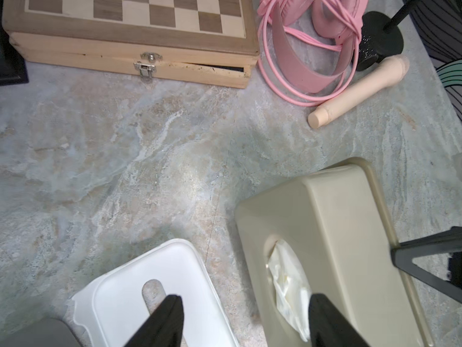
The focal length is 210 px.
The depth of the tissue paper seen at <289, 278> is 18.6 cm.
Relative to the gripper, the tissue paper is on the right.
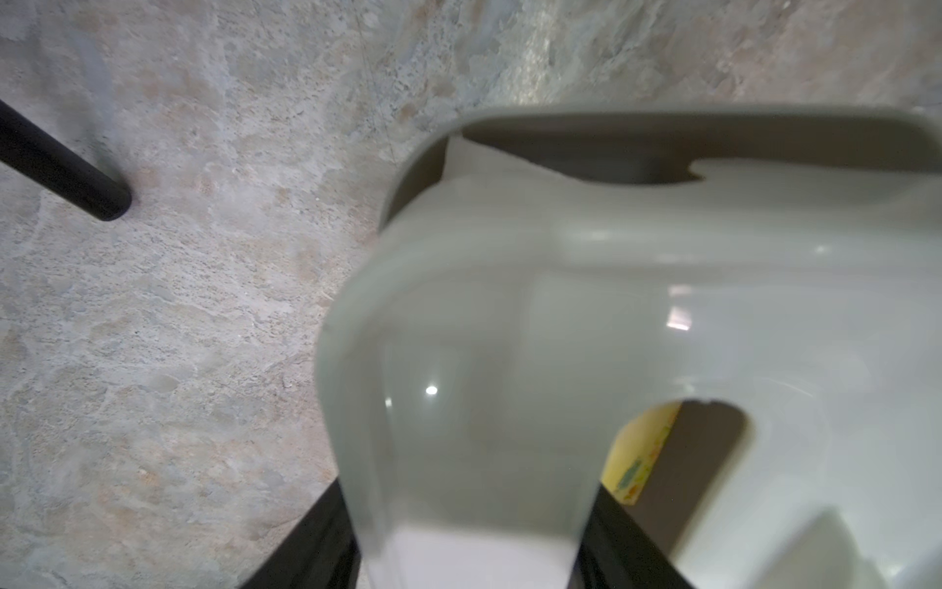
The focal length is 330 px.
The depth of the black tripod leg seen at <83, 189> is 12.8 cm.
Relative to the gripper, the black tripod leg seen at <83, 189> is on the left.
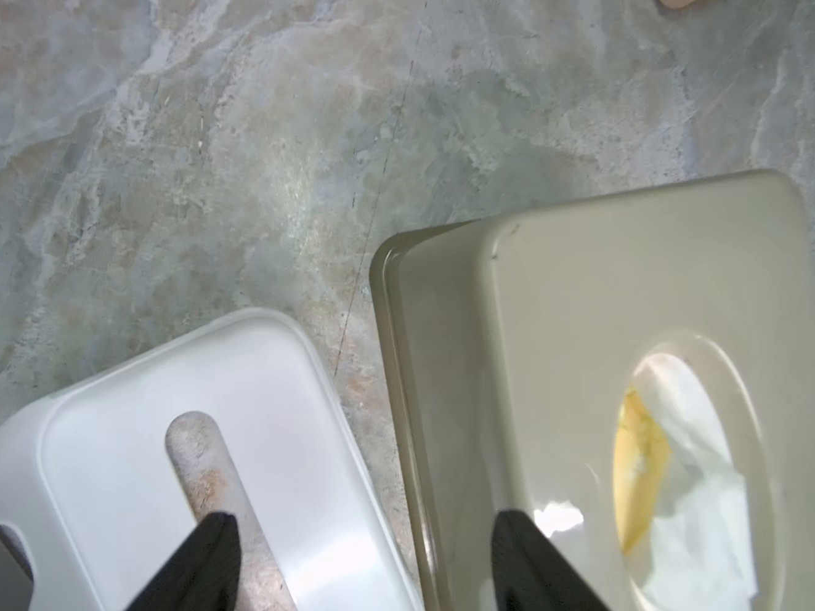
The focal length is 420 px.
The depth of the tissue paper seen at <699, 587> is 12.6 cm.
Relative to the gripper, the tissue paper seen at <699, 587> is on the right.
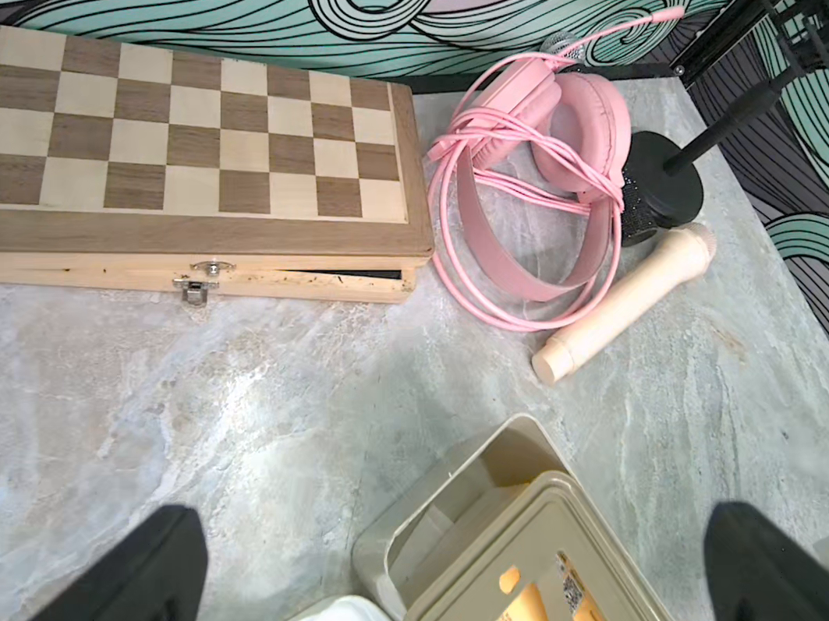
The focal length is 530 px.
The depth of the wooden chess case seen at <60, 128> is 31.1 cm.
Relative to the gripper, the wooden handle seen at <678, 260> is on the right.
